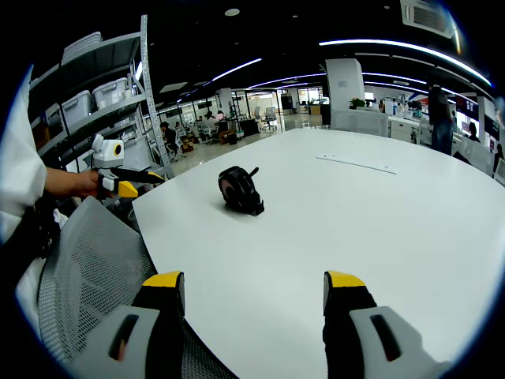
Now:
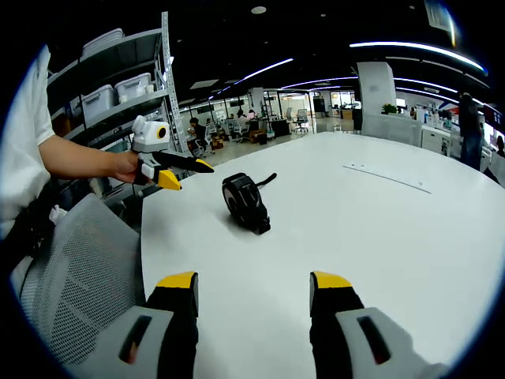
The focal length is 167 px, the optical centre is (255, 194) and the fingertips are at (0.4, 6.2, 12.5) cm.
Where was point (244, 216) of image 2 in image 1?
[241, 202]
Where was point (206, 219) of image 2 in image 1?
[204, 209]
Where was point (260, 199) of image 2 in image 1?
[254, 186]
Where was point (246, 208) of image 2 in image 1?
[243, 194]
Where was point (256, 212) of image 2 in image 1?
[251, 197]
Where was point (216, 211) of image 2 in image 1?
[212, 201]
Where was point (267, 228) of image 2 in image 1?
[262, 210]
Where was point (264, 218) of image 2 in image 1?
[258, 202]
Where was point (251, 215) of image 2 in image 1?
[247, 200]
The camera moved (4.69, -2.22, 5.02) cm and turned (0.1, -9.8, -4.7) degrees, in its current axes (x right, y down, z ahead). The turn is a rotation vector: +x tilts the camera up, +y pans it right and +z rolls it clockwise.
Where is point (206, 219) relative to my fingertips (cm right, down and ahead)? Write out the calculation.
In image 1: (204, 209)
Lens distortion: small
Corrected for the turn = (204, 209) rotated by (-0.1, 9.8, 4.7) degrees = (233, 206)
Disparity in x = 233 - 206 = 27 px
Pixels from centre = 233 - 255 = -22 px
Depth = (focal length · move right - pixels from centre · move ahead) / disparity = (167 · 4.69 - (-22) · 5.02) / 27 = (783.23 - (-110.44)) / 27 = 893.67 / 27 = 33.1 cm
Right of the camera ≈ -10.1 cm
Down from the camera ≈ 5.1 cm
From the fingertips = (right, down, depth) - fingertips = (-10.1, 5.1, 33.1) - (0.4, 6.2, 12.5) = (-10.5, -1.1, 20.6) cm
Is that point where the fingertips would close? no
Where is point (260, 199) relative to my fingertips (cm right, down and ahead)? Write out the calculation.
In image 1: (254, 186)
Lens distortion: small
Corrected for the turn = (254, 186) rotated by (-0.1, 9.8, 4.7) degrees = (283, 187)
Disparity in x = 283 - 260 = 23 px
Pixels from centre = 283 - 255 = 28 px
Depth = (focal length · move right - pixels from centre · move ahead) / disparity = (167 · 4.69 - 28 · 5.02) / 23 = (783.23 - 140.56) / 23 = 642.67 / 23 = 27.9 cm
Right of the camera = (x - centre x) · depth / focal length = (260 - 255) · 27.9 / 167 = 0.8 cm
Down from the camera = (y - centre y) · depth / focal length = (199 - 194) · 27.9 / 167 = 0.8 cm
From the fingertips = (right, down, depth) - fingertips = (0.8, 0.8, 27.9) - (0.4, 6.2, 12.5) = (0.4, -5.4, 15.4) cm
Is that point where the fingertips would close? no
